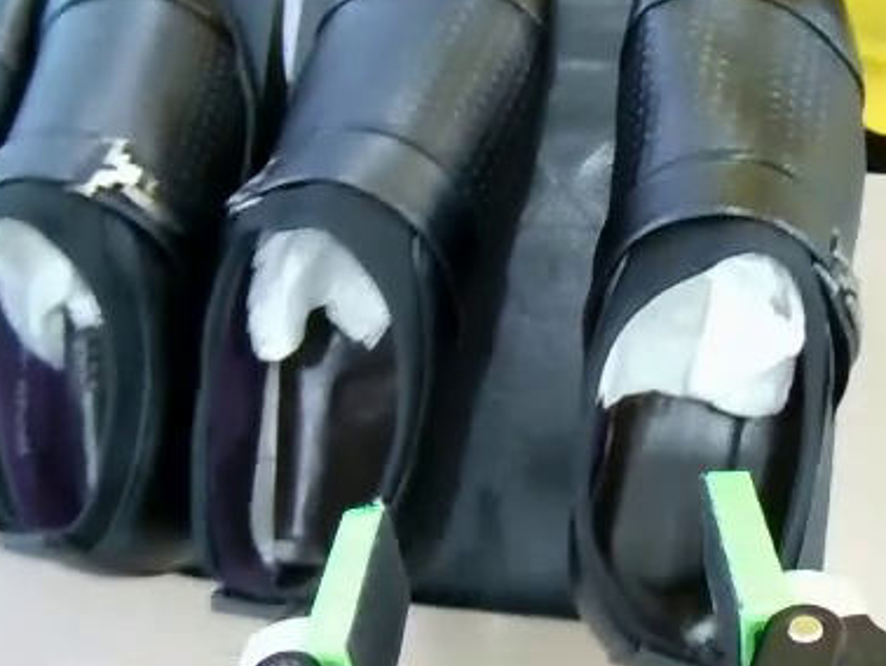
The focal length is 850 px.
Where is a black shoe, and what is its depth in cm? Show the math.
Position in the image: (413, 123)
Edge pixels: (254, 178), (482, 272)
Size in pixels = √((482 - 254)² + (272 - 178)²) = 247 px
Physical size ≈ 7.3 cm
Depth = focal length · physical size / size in pixels = 850 · 7.3 / 247 = 25.1 cm
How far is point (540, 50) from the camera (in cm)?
28.6
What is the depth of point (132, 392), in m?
0.23
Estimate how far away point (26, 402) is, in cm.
26.3
